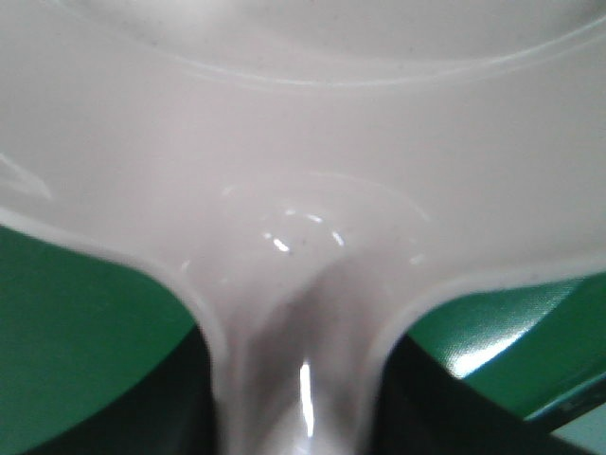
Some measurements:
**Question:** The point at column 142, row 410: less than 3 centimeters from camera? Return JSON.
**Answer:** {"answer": false}

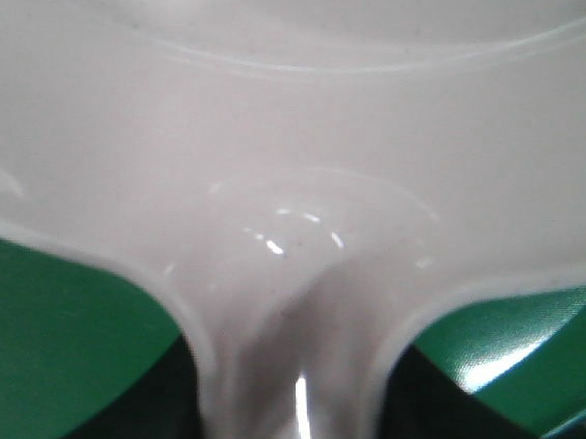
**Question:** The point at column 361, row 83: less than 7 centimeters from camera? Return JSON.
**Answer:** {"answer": false}

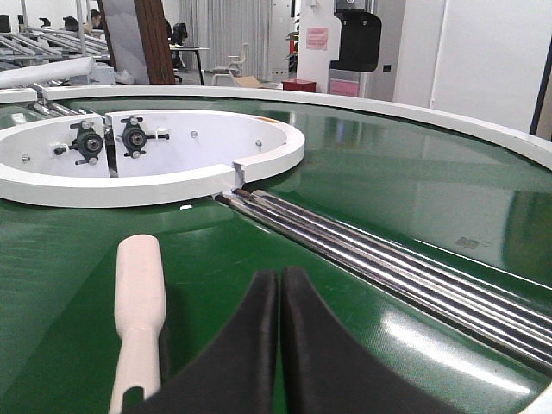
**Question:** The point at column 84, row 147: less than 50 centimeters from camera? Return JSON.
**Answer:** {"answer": false}

